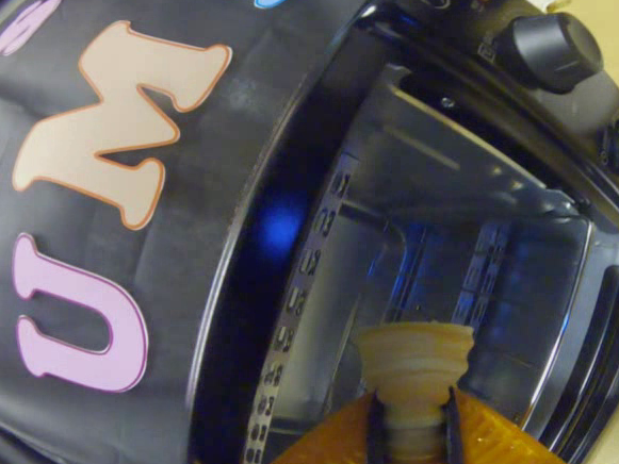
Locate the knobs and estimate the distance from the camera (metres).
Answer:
(554, 49), 0.075 metres

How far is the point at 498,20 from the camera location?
0.270ft

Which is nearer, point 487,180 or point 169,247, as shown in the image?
point 487,180

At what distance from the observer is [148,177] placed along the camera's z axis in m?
0.530

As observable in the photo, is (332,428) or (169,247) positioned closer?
(332,428)

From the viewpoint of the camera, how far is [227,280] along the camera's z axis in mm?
78

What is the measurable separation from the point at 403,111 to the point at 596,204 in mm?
93

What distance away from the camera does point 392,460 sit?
0.305 ft

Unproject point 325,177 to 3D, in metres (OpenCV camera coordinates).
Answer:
(0.003, -0.015, 0.083)

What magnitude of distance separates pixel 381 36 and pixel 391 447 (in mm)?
148

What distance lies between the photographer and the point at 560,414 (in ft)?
0.372

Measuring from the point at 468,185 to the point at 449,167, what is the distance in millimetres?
21

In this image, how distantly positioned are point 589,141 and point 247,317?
13.2 centimetres

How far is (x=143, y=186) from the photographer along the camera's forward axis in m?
0.529

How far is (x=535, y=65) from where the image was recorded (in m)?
0.083

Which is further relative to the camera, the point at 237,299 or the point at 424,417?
the point at 424,417

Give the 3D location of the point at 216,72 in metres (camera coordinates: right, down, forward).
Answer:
(-0.183, -0.313, 0.538)

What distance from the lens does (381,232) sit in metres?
0.330
